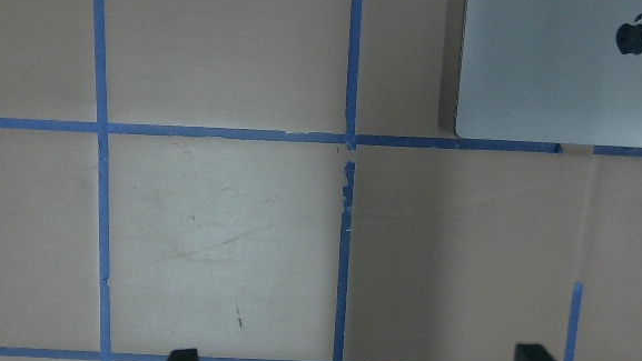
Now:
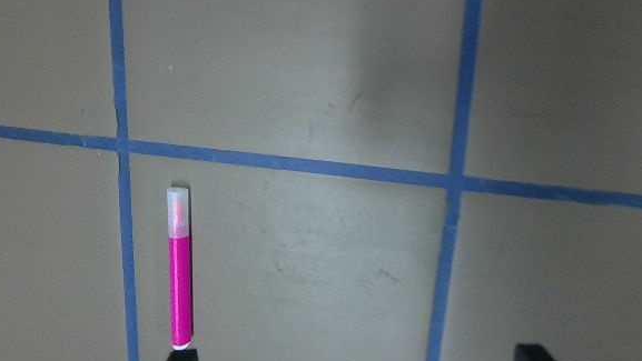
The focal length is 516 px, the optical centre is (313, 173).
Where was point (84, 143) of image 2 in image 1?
out of view
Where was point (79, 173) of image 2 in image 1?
out of view
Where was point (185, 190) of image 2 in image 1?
out of view
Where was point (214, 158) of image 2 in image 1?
out of view
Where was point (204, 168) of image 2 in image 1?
out of view
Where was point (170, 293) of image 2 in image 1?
out of view
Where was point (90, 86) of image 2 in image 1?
out of view
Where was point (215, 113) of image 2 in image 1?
out of view
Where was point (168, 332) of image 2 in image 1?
out of view
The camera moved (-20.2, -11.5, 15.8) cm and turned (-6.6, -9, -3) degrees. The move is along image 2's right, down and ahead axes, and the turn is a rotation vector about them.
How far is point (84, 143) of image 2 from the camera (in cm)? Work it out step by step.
Same point in image 1: out of view, so can't triangulate
Depth ≈ 39.7 cm
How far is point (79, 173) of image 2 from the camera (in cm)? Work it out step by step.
Same point in image 1: out of view, so can't triangulate
Depth ≈ 40.4 cm
